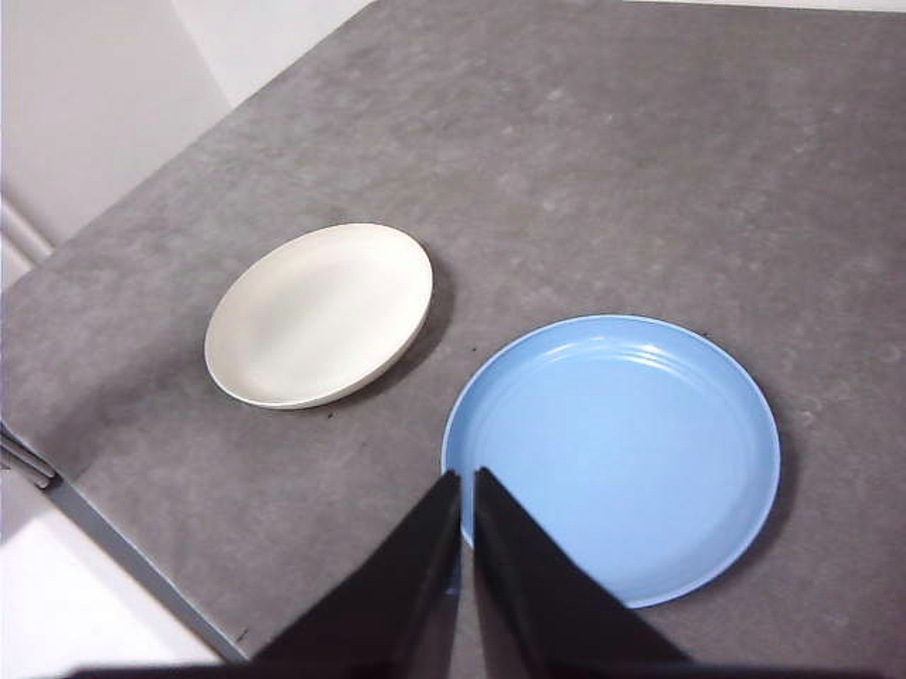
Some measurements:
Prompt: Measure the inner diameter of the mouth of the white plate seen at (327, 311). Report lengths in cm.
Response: 18.8 centimetres

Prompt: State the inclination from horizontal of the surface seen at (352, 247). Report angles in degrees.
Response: 31°

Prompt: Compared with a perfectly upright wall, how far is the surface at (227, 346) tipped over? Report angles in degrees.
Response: 50°

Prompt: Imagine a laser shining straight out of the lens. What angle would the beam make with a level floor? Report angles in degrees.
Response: 48°

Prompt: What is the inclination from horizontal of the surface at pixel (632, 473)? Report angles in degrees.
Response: 2°

